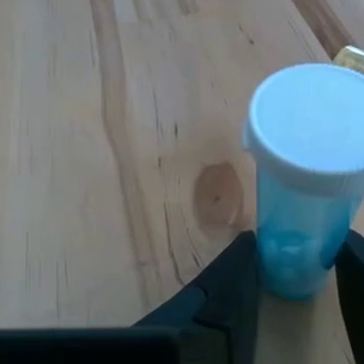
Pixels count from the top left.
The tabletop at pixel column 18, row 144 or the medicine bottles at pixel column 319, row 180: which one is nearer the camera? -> Going with the medicine bottles.
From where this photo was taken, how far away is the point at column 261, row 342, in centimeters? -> About 10.3 centimeters.
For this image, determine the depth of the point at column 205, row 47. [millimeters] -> It's 182 millimeters away.
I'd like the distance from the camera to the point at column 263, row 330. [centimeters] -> The point at column 263, row 330 sits about 10.5 centimeters away.
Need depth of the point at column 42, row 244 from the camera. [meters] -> 0.131 meters or so.
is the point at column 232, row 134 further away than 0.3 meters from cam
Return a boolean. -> false
